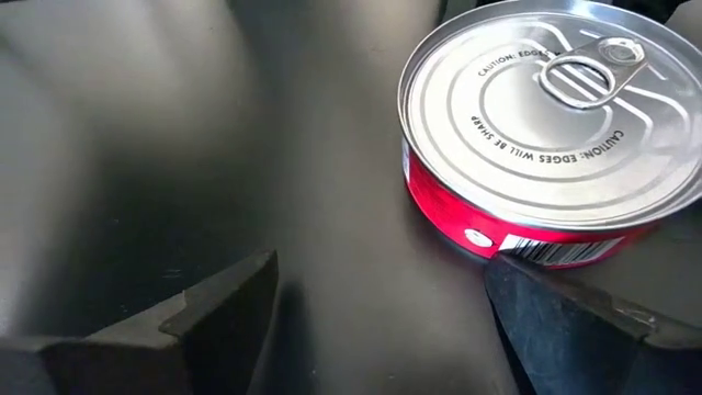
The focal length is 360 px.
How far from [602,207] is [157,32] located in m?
0.226

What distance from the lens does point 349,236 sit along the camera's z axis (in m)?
0.120

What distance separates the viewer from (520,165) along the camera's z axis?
90 millimetres

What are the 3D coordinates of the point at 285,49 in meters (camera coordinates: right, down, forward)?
(-0.034, -0.075, 0.176)

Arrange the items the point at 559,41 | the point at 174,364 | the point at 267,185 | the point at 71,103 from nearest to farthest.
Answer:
the point at 174,364
the point at 559,41
the point at 267,185
the point at 71,103

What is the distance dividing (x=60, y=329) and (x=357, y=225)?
4.08 inches

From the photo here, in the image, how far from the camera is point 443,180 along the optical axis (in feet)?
0.297

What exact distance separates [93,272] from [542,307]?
0.472 feet

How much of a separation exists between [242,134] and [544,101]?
0.371ft

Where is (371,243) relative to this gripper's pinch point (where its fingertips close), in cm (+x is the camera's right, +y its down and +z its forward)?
(-0.4, -0.5, 0.9)

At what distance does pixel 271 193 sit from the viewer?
0.133 meters

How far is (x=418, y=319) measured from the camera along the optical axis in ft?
0.341

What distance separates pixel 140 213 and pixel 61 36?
15.3cm

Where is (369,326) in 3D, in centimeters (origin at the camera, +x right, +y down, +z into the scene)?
(0.4, 3.7, 10.5)

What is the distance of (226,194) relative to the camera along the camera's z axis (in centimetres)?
13.6

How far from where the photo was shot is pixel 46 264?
0.426 ft

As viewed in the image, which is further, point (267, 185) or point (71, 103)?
point (71, 103)

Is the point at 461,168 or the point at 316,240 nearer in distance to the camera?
the point at 461,168

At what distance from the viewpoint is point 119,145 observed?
0.514 ft

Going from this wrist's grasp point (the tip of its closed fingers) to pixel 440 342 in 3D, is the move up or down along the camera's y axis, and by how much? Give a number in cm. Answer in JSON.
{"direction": "down", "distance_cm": 2.1}

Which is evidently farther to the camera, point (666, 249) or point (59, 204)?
point (59, 204)

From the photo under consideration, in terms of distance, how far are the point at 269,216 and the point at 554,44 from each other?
0.353 ft

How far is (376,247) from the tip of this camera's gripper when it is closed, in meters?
0.009

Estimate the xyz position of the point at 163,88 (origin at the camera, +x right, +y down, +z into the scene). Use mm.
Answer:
(-93, -55, 173)

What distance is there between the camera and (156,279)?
0.122 meters

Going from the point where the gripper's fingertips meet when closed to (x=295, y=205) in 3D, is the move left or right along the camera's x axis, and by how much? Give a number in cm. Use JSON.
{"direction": "left", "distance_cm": 3.1}

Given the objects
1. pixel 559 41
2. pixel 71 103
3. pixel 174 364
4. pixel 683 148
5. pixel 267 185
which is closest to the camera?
pixel 174 364
